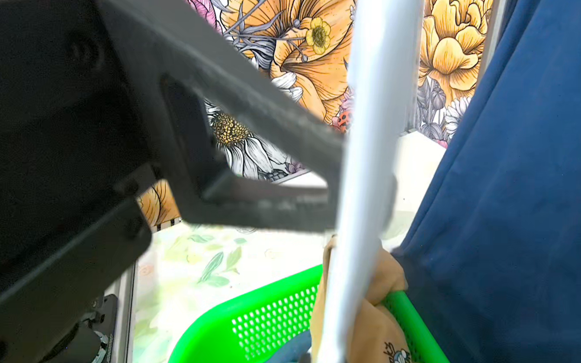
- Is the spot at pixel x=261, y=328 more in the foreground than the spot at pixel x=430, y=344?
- No.
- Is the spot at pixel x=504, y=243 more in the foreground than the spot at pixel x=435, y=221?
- Yes.
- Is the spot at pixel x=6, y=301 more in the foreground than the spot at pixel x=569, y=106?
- Yes.
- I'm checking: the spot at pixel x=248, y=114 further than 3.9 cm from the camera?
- Yes.
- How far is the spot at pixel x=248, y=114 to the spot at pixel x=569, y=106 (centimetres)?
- Approx. 26.7 cm.
